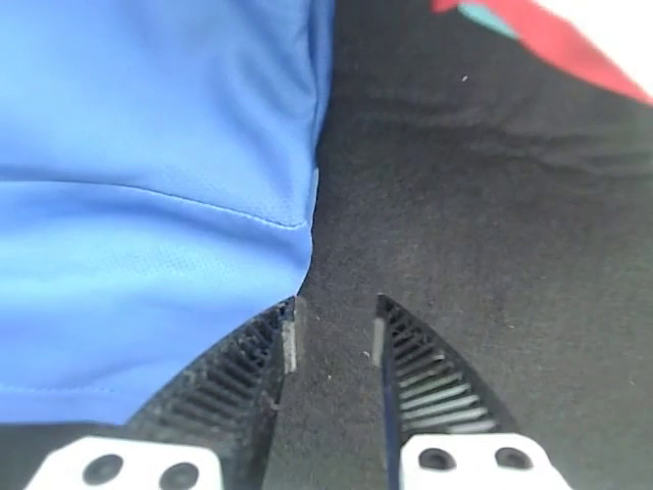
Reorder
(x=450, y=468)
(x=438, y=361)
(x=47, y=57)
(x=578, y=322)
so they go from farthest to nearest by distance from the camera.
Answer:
1. (x=578, y=322)
2. (x=47, y=57)
3. (x=438, y=361)
4. (x=450, y=468)

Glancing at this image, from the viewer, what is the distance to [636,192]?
6.31 inches

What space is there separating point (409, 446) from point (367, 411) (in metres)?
0.114

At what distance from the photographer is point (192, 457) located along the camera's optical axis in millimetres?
75

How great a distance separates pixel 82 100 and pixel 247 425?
11.1cm

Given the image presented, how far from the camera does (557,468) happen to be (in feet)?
0.640

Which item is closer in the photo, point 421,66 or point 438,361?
point 438,361

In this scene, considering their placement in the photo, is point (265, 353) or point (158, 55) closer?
point (265, 353)

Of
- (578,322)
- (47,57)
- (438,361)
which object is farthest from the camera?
(578,322)

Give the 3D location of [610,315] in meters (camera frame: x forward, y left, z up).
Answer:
(0.175, -0.109, -0.029)

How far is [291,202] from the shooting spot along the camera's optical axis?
144 mm

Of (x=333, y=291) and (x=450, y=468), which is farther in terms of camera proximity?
(x=333, y=291)

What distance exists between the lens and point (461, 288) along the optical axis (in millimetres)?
171

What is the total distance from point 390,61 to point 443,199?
4.9cm

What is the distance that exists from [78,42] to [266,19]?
2.20 inches

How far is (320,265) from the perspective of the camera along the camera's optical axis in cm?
16.7

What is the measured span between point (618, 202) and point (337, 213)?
98 millimetres

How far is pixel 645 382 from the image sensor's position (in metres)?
0.184

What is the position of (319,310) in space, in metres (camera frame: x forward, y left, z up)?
(0.173, 0.000, -0.027)

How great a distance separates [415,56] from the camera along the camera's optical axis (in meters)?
0.146

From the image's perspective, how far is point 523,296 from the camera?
172mm

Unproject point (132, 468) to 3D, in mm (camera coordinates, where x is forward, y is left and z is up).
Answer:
(73, 29, -36)
